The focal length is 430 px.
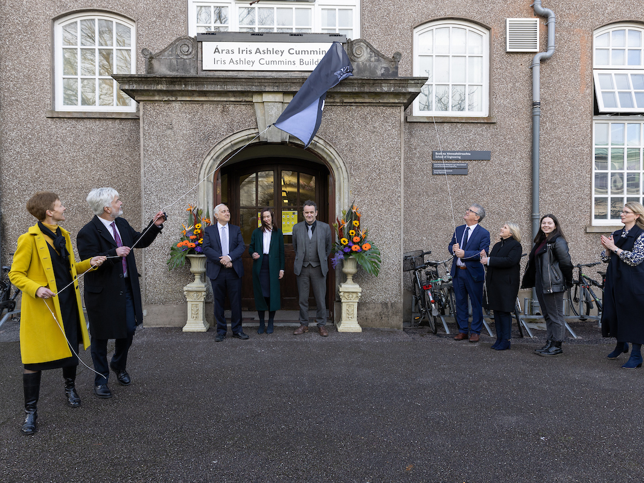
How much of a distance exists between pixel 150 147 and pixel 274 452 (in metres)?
5.23

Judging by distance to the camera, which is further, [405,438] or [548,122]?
[548,122]

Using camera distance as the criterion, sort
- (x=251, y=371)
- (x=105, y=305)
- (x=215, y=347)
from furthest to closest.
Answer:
1. (x=215, y=347)
2. (x=251, y=371)
3. (x=105, y=305)

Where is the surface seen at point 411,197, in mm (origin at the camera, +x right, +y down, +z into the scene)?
(1618, -792, 7857)

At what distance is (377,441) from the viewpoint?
10.3 ft

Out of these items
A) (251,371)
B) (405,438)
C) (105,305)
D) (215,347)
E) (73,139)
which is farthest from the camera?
(73,139)

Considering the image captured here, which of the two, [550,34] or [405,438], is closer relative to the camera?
[405,438]

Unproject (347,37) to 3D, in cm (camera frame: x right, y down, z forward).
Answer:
(43, -345, 732)

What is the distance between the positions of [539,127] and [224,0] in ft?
20.4

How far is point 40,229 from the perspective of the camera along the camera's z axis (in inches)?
135

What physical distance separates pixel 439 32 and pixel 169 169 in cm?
550

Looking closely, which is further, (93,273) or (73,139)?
(73,139)

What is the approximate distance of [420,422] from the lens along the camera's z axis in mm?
3440

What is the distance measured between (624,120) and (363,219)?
5.59 metres

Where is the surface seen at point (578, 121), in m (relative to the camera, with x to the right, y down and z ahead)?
(4.73, -2.22, 8.01)

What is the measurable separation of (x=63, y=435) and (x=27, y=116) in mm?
6475

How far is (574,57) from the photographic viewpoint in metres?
8.01

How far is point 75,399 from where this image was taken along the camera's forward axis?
3.70m

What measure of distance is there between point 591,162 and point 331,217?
5.06 m

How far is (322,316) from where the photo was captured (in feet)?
21.1

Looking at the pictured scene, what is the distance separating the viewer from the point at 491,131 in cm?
791

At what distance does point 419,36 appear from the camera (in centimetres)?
805

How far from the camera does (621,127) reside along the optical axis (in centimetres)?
827
